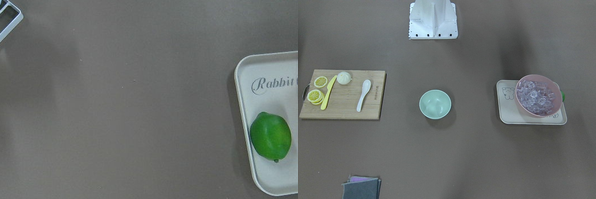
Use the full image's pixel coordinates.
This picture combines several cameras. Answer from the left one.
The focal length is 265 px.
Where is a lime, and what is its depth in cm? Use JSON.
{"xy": [270, 136], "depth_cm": 37.0}
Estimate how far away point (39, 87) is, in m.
0.41
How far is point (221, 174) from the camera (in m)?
0.41
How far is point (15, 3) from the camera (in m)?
0.42
